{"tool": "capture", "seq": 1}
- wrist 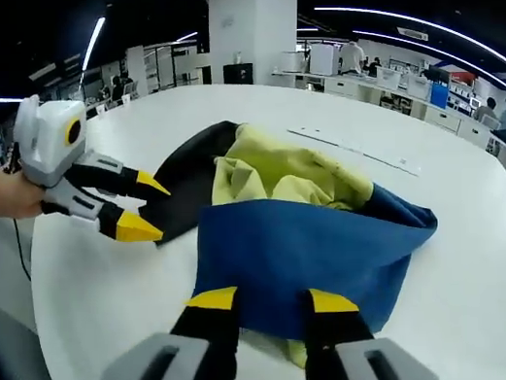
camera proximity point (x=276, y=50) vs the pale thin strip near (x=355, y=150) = pale thin strip near (x=355, y=150)
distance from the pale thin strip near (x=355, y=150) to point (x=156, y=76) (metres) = 6.68
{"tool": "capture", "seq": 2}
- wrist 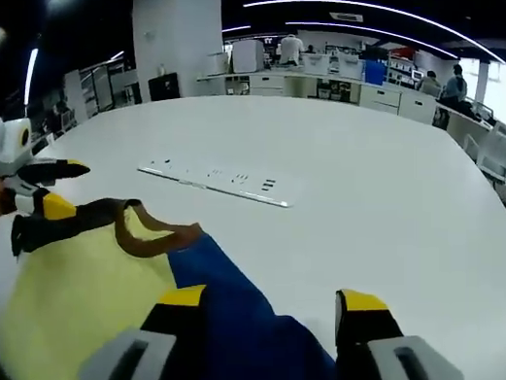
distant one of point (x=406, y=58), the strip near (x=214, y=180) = point (x=406, y=58)
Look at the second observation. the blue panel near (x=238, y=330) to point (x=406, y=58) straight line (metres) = 6.32
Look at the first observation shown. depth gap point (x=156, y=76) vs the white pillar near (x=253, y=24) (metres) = 3.06
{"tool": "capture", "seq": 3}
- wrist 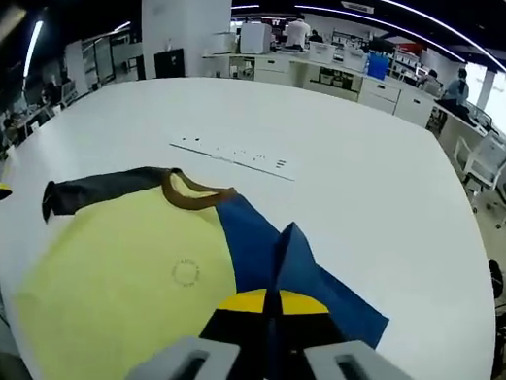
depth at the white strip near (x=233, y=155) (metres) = 0.39
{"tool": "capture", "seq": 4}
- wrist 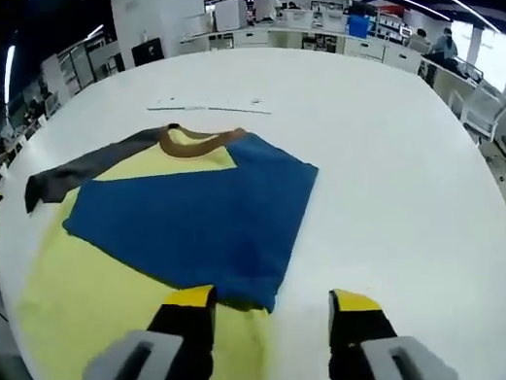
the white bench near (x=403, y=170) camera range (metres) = 0.20
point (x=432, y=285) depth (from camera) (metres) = 0.11
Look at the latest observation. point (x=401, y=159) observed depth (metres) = 0.22
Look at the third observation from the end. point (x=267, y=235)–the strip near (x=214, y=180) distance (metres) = 0.13
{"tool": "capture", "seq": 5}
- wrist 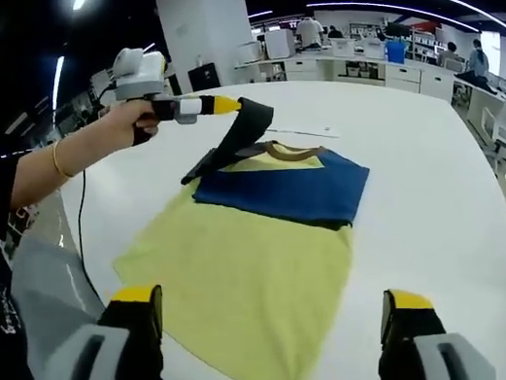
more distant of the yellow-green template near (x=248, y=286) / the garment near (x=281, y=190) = garment
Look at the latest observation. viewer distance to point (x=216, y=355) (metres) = 0.17
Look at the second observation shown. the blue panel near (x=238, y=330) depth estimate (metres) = 0.12
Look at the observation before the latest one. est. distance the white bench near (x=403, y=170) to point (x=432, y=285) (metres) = 0.15
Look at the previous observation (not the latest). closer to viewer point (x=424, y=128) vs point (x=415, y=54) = point (x=424, y=128)
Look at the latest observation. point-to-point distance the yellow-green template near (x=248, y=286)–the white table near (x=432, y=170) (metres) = 0.41
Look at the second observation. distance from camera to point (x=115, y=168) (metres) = 0.37
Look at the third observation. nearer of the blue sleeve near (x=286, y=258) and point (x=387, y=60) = blue sleeve near (x=286, y=258)
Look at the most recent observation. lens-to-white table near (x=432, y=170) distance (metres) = 0.30
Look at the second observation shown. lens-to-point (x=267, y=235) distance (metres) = 0.21
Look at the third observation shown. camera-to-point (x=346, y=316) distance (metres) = 0.17
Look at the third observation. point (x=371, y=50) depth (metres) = 3.92
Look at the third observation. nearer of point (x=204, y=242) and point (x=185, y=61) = point (x=204, y=242)
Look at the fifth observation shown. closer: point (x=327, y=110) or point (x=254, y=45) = point (x=327, y=110)
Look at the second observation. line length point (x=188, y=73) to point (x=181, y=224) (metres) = 2.71
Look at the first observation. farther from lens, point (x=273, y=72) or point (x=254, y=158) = point (x=273, y=72)
